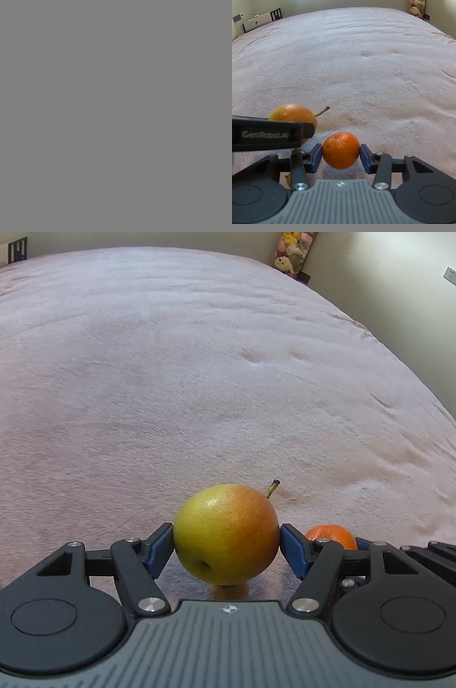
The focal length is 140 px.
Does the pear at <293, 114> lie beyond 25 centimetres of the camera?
Nope.
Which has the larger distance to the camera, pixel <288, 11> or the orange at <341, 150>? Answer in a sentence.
In terms of distance to the camera, between pixel <288, 11> and the orange at <341, 150> the larger belongs to pixel <288, 11>.
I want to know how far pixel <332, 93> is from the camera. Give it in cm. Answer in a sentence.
Pixel <332, 93> sits 28.3 centimetres from the camera.
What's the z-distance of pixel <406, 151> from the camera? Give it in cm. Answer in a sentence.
The camera is separated from pixel <406, 151> by 18.9 centimetres.
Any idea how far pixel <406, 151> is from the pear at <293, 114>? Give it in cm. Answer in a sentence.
The direct distance between pixel <406, 151> and the pear at <293, 114> works out to 17.1 centimetres.
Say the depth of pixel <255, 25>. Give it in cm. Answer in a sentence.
In camera coordinates, pixel <255, 25> has a depth of 129.3 centimetres.
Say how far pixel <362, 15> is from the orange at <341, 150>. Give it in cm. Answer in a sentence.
The distance of pixel <362, 15> from the orange at <341, 150> is about 95.6 centimetres.
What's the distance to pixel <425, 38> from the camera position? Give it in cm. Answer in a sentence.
The distance from the camera to pixel <425, 38> is 49.4 centimetres.
